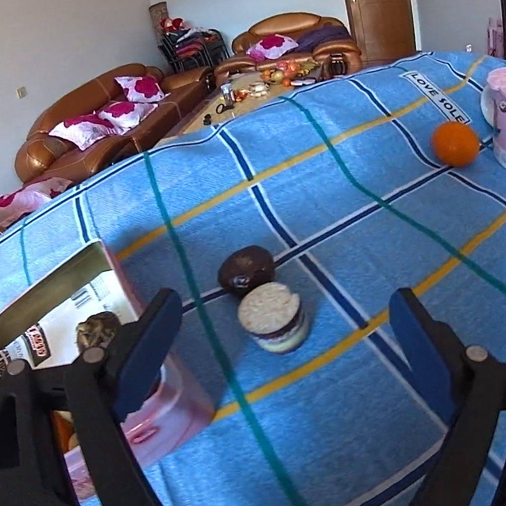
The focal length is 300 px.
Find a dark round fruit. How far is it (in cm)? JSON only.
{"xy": [247, 271], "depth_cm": 18.0}
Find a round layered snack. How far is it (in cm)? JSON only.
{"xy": [276, 318], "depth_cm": 14.2}
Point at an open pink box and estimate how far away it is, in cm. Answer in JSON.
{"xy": [175, 407], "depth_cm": 10.4}
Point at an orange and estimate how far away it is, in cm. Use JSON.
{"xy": [455, 143], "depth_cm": 23.7}
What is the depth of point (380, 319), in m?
0.155
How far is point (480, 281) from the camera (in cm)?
15.4
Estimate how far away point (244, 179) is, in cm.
25.1
